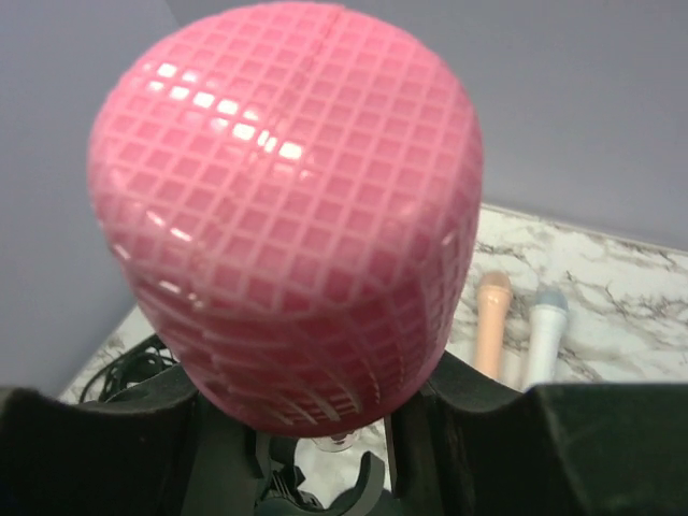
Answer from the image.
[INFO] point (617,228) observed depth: 616 mm
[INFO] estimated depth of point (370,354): 62 mm
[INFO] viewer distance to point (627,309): 554 mm
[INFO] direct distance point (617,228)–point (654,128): 176 mm
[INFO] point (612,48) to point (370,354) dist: 526 mm
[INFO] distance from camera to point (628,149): 516 mm
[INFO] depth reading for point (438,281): 60 mm
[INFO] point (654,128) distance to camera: 482 mm
